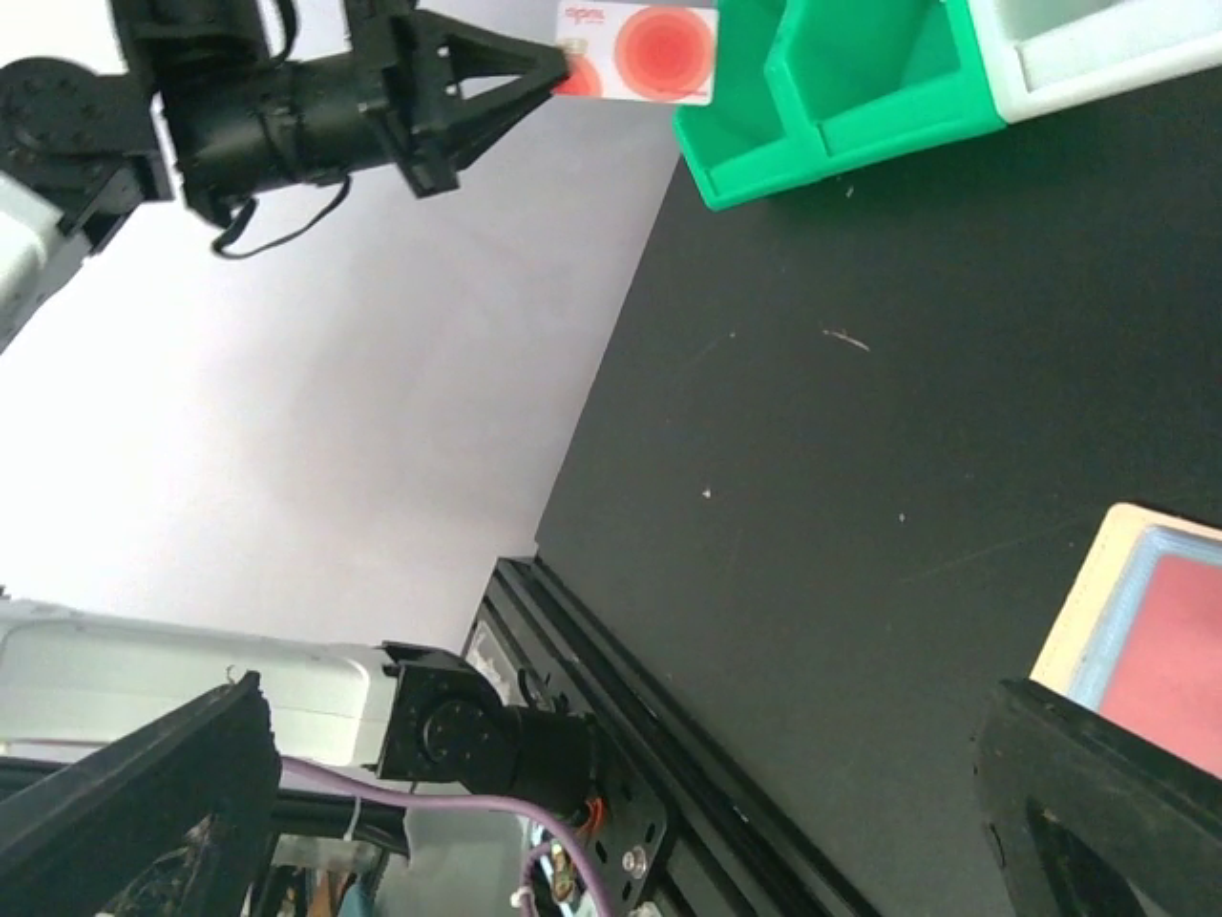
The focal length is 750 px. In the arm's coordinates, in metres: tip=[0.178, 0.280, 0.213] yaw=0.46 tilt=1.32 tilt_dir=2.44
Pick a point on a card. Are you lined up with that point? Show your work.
Card: pixel (638, 52)
Going straight down, the gripper lands: right of the image
Gap right in the image ≈ -0.069 m
Gap up in the image ≈ 0.374 m
Image right, in the arm's axes = (cos(yaw), sin(yaw)) = (cos(0.46), sin(0.46)) = (0.896, 0.444)
Image up, in the arm's axes = (-sin(yaw), cos(yaw)) = (-0.444, 0.896)
Move = gap right × image right + gap up × image up = -0.069 × (0.896, 0.444) + 0.374 × (-0.444, 0.896) = (-0.228, 0.304) m
New position = tip + move = (0.178, 0.280) + (-0.228, 0.304) = (-0.050, 0.584) m
Length of the move = √((-0.228)² + 0.304²) = 0.380 m
Lined up (within 0.02 m)? 0.380 ≥ 0.02, so no
